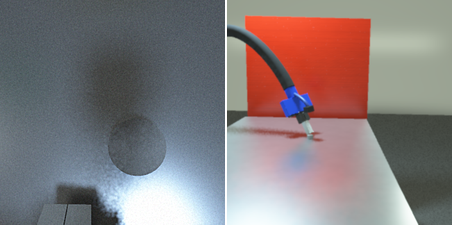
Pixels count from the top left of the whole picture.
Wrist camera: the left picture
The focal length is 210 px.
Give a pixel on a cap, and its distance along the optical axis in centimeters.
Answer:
(137, 147), 8.3 centimeters

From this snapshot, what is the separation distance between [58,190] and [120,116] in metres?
0.046

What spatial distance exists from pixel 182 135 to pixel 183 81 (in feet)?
0.087

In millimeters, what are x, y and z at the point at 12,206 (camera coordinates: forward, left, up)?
(94, 48, -46)

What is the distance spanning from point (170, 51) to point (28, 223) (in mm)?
108

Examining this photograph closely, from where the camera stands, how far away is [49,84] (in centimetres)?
10.8

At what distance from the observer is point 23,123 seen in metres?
0.104

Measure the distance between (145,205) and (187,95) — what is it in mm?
54

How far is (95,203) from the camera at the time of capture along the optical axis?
9.2 centimetres

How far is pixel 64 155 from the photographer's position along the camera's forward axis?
0.323 feet

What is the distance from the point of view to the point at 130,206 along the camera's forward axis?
3.57 inches

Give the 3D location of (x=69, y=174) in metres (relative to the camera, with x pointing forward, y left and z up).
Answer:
(0.096, 0.020, -0.030)

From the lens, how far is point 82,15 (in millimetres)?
117

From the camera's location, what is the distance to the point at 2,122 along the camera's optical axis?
0.345 feet

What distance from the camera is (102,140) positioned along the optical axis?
0.099m
